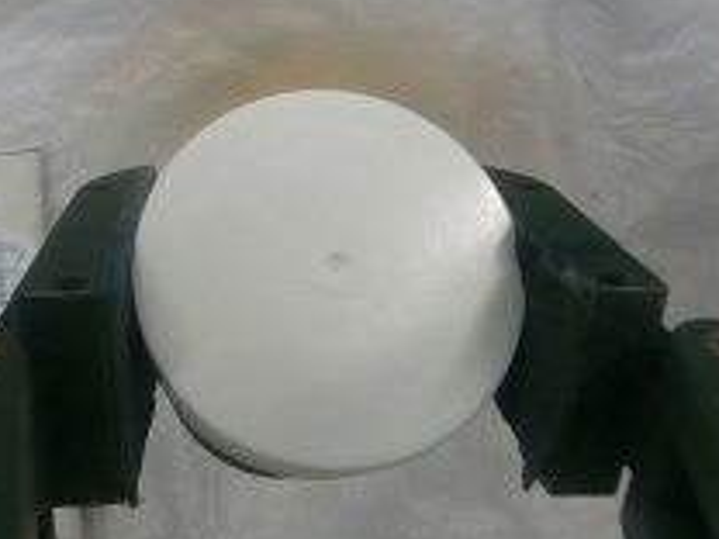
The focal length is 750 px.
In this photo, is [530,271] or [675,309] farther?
[675,309]

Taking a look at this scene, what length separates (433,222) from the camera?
0.241 feet

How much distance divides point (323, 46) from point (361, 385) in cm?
22.8

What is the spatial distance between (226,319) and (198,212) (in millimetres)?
11

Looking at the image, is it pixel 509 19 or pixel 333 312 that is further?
pixel 509 19

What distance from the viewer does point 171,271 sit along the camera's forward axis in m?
0.069

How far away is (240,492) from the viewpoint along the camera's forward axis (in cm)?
17.0

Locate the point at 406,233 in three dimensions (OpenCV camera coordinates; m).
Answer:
(0.004, -0.003, 0.072)

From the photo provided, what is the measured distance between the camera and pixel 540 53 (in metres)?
0.288

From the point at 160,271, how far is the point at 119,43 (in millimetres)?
219

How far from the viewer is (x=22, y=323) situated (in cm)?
6.2

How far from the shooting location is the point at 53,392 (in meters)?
0.064

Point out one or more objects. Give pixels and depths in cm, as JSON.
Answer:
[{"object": "white container", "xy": [323, 267], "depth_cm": 6.9}]

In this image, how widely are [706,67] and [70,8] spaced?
0.762 ft

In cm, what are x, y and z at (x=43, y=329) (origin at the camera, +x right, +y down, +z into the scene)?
(-2.7, 0.5, 6.2)

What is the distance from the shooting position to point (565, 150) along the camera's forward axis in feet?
0.839

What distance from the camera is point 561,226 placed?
7.9 cm
